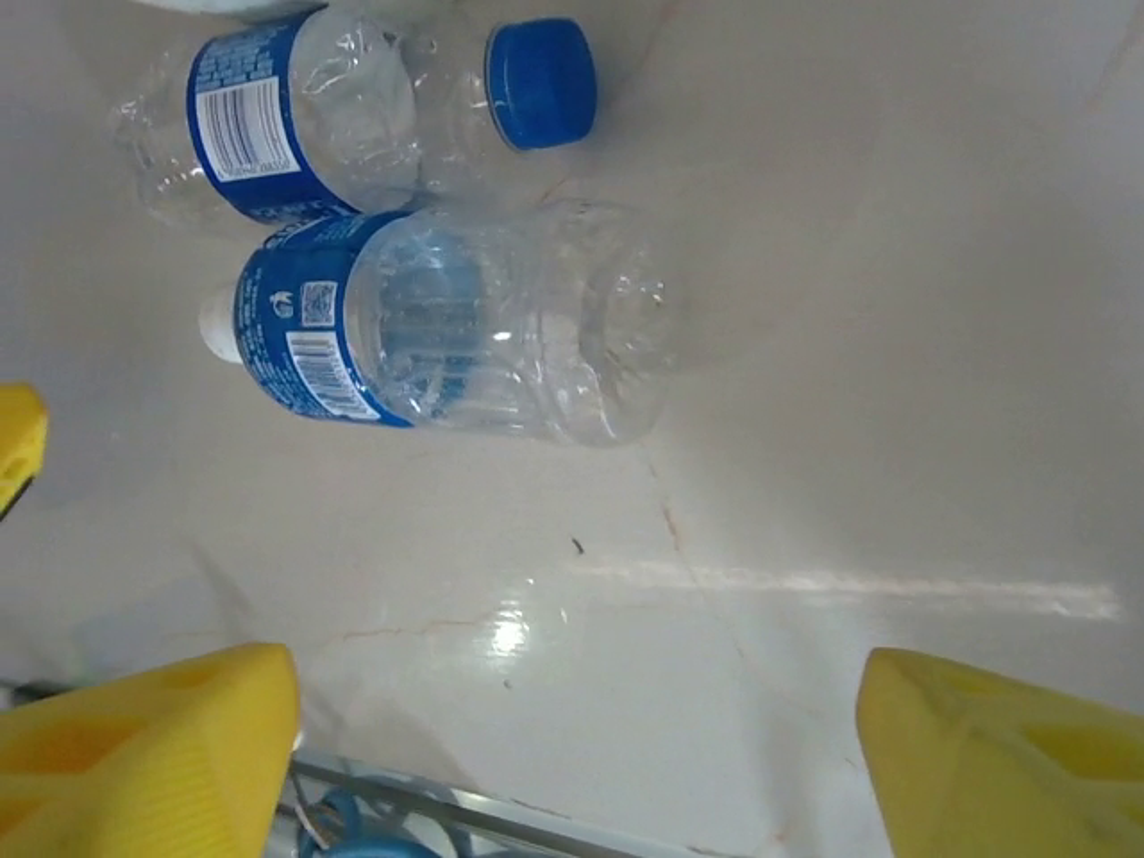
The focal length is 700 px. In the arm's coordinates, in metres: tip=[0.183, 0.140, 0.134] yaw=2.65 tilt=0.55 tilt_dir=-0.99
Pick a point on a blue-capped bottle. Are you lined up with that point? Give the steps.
Blue-capped bottle: pixel (328, 111)
Going straight down, the gripper lands at: (781, 471)
Offset right in the image ~ -0.111 m
Offset up in the image ~ 0.096 m
Image right, in the arm's axes = (cos(yaw), sin(yaw)) = (cos(2.65), sin(2.65)) = (-0.882, 0.472)
Image up, in the arm's axes = (-sin(yaw), cos(yaw)) = (-0.472, -0.882)
Move = offset right * image right + offset up * image up = -0.111 * (-0.882, 0.472) + 0.096 * (-0.472, -0.882) = (0.053, -0.137) m
New position = tip + move = (0.183, 0.140) + (0.053, -0.137) = (0.236, 0.003) m
Length of the move = sqrt(0.053**2 + (-0.137)**2) = 0.147 m
Lined up (within 0.02 m)? 0.147 >= 0.02, so no
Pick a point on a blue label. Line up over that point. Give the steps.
Blue label: pixel (292, 285)
Going straight down, the gripper lands at: (781, 471)
Offset right in the image ~ -0.118 m
Offset up in the image ~ 0.051 m
Image right, in the arm's axes = (cos(yaw), sin(yaw)) = (cos(2.65), sin(2.65)) = (-0.882, 0.472)
Image up, in the arm's axes = (-sin(yaw), cos(yaw)) = (-0.472, -0.882)
Move = offset right * image right + offset up * image up = -0.118 * (-0.882, 0.472) + 0.051 * (-0.472, -0.882) = (0.080, -0.101) m
New position = tip + move = (0.183, 0.140) + (0.080, -0.101) = (0.263, 0.039) m
Length of the move = sqrt(0.080**2 + (-0.101)**2) = 0.129 m
Lined up before the move (within 0.02 m)? 0.129 >= 0.02, so no
